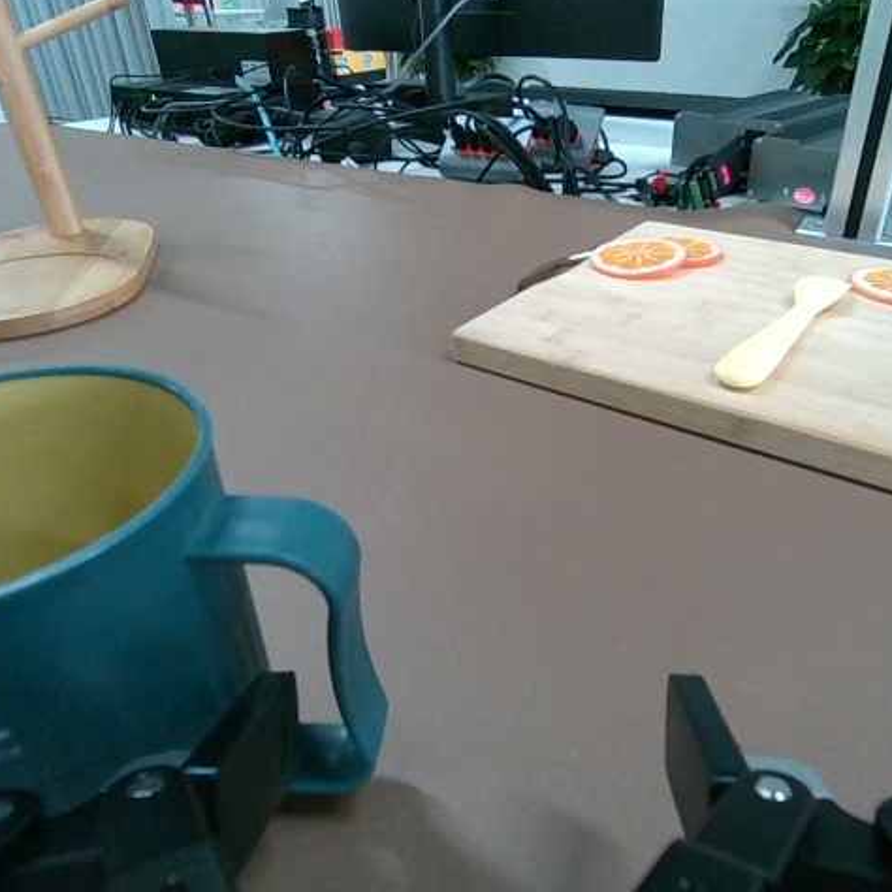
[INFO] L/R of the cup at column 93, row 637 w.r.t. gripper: Left
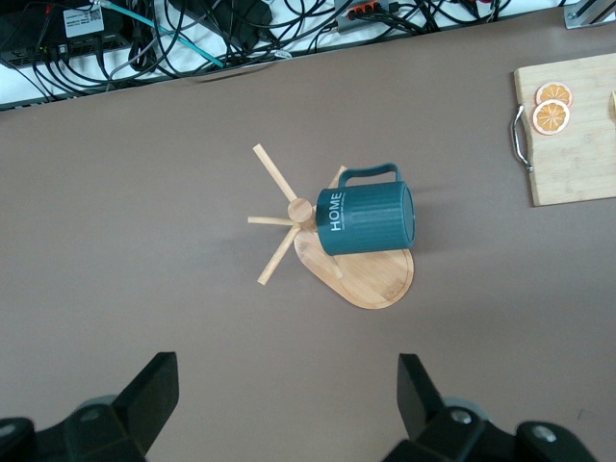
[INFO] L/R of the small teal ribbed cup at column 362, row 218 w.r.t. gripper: Right
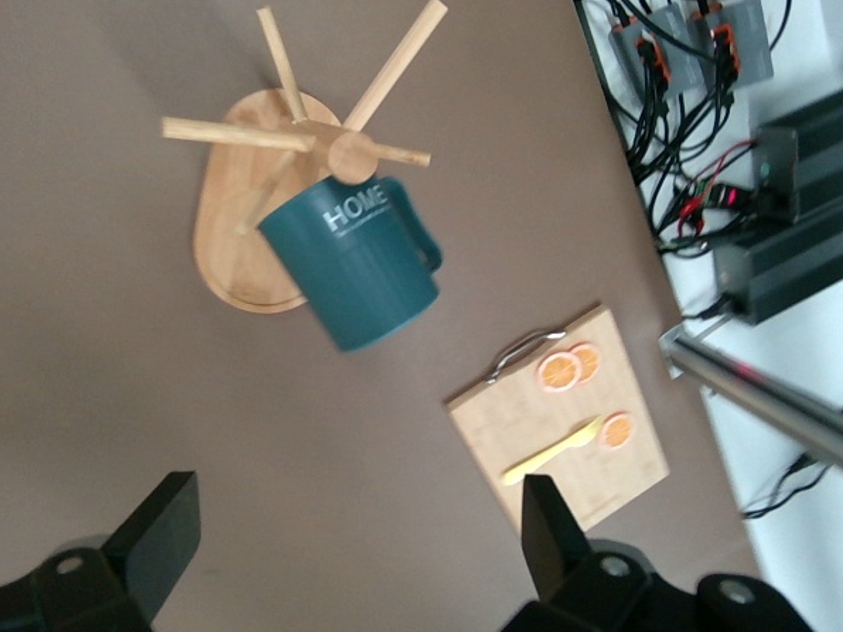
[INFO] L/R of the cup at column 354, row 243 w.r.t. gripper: Left
